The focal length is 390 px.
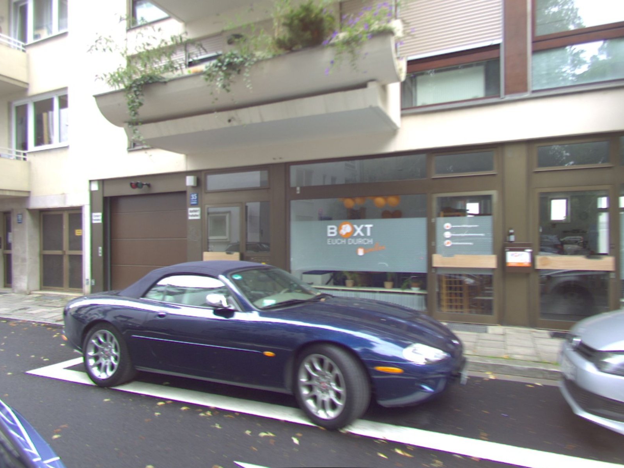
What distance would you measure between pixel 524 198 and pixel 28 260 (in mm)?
12234

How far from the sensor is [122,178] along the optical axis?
9339mm

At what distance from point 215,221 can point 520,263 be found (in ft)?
20.3

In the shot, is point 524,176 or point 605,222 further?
point 605,222

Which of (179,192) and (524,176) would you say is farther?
(179,192)

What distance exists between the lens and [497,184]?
5915mm

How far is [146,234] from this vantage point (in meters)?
9.43

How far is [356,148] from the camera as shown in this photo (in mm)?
6849

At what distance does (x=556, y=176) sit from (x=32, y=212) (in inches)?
496

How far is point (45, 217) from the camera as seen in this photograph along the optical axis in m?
11.2

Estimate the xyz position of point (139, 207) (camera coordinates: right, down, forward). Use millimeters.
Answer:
(-4158, -624, 9567)

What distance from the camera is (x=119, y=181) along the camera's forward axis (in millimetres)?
9493

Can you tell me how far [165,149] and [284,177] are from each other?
8.09 ft

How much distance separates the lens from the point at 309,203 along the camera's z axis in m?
8.46

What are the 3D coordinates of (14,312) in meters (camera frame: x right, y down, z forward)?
(-6.61, 1.70, 8.95)

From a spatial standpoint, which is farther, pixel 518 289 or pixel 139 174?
pixel 139 174

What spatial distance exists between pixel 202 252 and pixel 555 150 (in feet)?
23.1

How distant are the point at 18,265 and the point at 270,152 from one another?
8.48 m

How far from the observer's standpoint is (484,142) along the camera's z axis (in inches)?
232

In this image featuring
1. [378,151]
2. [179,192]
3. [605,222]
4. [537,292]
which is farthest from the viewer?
[605,222]

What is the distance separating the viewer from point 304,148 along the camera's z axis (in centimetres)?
731

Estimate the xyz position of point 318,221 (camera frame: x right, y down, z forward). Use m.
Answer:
(0.12, -0.22, 7.24)

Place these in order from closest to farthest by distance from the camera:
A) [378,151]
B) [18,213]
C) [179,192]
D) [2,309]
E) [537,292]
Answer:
[537,292]
[378,151]
[179,192]
[2,309]
[18,213]
